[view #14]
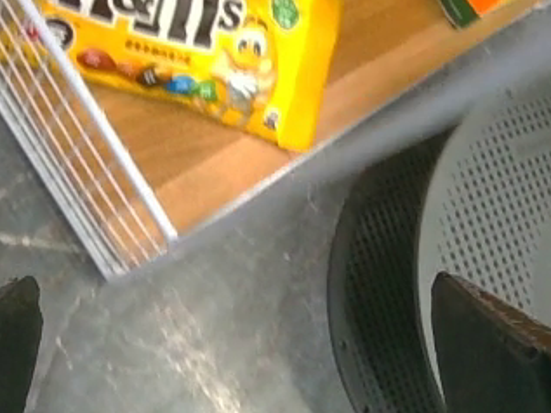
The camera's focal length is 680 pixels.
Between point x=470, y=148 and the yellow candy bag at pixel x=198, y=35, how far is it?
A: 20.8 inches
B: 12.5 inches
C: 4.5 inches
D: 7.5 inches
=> C: 4.5 inches
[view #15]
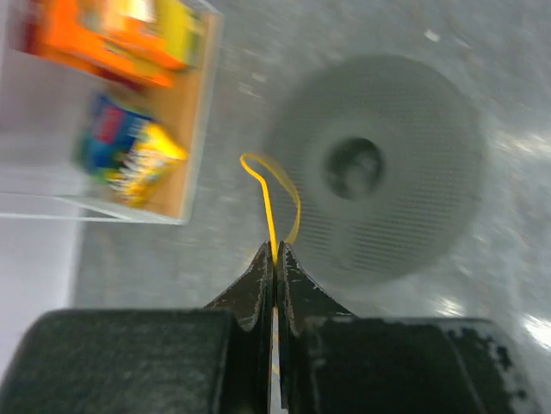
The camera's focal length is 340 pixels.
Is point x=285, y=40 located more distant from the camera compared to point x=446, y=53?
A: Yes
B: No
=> A: Yes
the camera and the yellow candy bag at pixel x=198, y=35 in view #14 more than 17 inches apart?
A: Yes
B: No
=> B: No
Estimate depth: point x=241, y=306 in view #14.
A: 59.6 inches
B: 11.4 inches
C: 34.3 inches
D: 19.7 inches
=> B: 11.4 inches
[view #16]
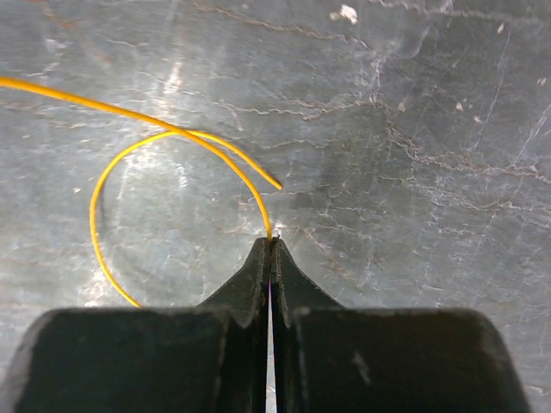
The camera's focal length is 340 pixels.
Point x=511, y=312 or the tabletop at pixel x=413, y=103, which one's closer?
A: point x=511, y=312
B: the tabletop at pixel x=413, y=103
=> B: the tabletop at pixel x=413, y=103
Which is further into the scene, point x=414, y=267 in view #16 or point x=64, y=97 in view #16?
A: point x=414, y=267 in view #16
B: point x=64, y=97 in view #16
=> A: point x=414, y=267 in view #16
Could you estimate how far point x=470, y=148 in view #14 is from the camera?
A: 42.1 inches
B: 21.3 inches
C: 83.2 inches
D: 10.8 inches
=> D: 10.8 inches
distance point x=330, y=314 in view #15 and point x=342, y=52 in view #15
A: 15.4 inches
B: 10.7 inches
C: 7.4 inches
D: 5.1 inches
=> A: 15.4 inches
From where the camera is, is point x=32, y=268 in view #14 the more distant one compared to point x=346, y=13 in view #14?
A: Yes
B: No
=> B: No
